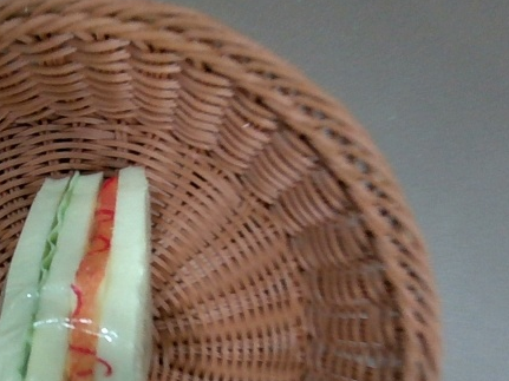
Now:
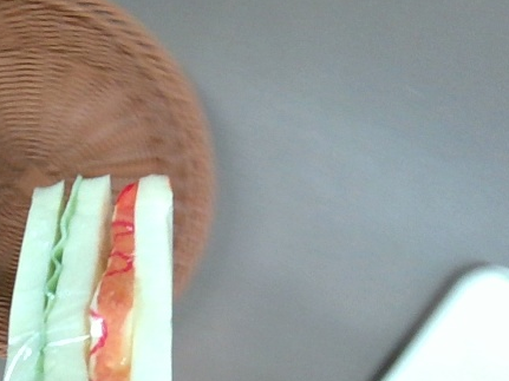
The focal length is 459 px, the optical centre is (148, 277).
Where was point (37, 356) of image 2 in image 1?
moved
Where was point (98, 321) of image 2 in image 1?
moved
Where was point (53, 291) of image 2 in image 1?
moved
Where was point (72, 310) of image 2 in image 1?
moved
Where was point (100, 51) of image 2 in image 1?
[285, 181]
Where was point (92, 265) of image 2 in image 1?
moved
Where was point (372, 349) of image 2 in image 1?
out of view
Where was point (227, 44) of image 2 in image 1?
[466, 223]
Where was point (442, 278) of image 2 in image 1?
out of view
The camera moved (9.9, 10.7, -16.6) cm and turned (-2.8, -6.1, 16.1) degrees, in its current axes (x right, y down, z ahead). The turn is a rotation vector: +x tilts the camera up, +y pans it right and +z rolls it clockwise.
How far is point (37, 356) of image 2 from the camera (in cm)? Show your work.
Match in image 1: it moved, so can't triangulate
Depth by eye ≈ 11.8 cm
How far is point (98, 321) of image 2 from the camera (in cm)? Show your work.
Match in image 1: it moved, so can't triangulate
Depth by eye ≈ 11.7 cm
